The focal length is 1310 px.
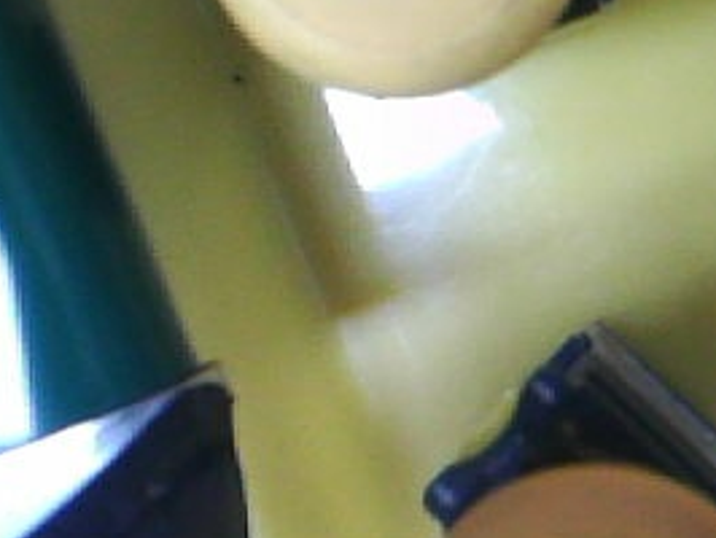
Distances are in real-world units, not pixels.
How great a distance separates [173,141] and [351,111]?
33 millimetres

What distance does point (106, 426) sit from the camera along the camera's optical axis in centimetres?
14.8

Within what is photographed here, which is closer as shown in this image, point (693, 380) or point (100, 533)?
point (100, 533)

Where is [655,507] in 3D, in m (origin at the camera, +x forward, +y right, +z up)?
(0.131, 0.029, -0.024)

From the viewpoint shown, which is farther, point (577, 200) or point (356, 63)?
point (577, 200)

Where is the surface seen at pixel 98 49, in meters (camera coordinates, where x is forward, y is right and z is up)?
(0.178, -0.034, 0.029)

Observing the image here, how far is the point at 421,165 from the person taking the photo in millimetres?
210

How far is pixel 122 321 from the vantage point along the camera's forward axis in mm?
150

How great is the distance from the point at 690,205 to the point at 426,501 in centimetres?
6.6

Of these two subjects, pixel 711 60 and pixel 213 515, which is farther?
pixel 711 60

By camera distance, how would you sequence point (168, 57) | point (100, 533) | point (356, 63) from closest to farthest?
point (100, 533)
point (356, 63)
point (168, 57)

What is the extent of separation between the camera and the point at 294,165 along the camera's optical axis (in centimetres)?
21.3

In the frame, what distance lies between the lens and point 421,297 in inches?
8.37

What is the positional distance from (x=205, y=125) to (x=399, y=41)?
0.075 metres

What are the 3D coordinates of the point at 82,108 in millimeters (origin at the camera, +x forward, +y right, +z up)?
(155, -31, 18)

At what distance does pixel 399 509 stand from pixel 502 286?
3.9 cm

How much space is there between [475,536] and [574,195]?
0.083 meters

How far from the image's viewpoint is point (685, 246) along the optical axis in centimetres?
20.3

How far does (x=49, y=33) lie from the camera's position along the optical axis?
15.5 centimetres

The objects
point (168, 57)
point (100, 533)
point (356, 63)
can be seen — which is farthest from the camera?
point (168, 57)

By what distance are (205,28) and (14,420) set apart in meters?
0.080

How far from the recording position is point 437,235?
211 millimetres

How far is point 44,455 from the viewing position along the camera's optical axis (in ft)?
0.489
